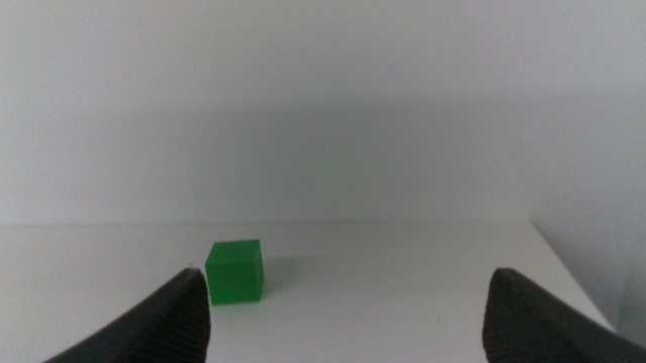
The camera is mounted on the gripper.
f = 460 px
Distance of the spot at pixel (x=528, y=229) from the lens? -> Looks like 61.9 cm.
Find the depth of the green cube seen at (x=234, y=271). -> About 47.3 cm from the camera.
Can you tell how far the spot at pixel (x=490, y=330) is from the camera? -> Close to 11.6 cm.
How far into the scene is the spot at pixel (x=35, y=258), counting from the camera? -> 60.2 cm.
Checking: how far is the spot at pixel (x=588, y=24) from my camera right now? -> 55.3 cm from the camera.
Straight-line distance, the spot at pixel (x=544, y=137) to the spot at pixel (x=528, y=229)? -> They're about 12.4 cm apart.
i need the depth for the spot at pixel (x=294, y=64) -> That's 58.7 cm.
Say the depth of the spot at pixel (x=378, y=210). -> That's 65.6 cm.
